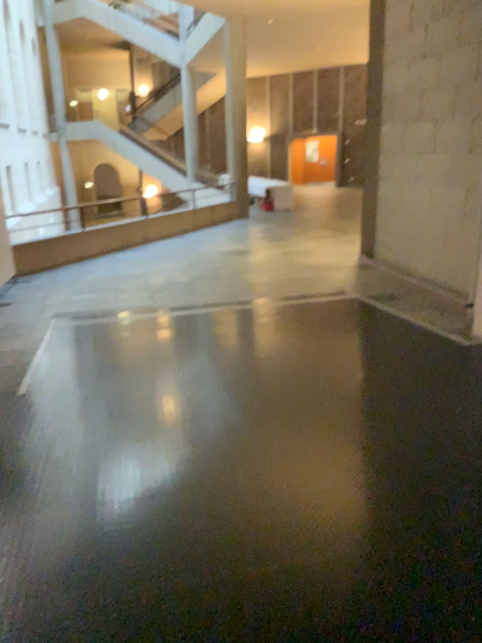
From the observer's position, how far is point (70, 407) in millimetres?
3615

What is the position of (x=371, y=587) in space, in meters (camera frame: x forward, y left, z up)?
(1.91, -0.46, -0.96)

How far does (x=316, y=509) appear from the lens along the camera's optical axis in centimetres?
237

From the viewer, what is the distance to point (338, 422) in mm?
3189

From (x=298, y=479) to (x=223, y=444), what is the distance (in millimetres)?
544

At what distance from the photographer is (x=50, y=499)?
2.54 metres

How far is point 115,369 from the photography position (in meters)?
4.25

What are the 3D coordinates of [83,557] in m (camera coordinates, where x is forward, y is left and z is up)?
(2.14, 0.62, -0.96)

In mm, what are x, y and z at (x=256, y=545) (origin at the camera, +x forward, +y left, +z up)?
(2162, -64, -921)

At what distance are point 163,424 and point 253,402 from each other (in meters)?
0.62

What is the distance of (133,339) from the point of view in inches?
192

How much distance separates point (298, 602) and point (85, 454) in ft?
5.01

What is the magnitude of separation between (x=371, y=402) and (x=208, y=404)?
3.43 ft

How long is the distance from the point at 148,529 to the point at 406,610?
1.06 meters

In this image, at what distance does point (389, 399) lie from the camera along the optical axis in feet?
11.2

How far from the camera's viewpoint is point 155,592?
193 centimetres

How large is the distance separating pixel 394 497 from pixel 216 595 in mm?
955

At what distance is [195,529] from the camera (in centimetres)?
228
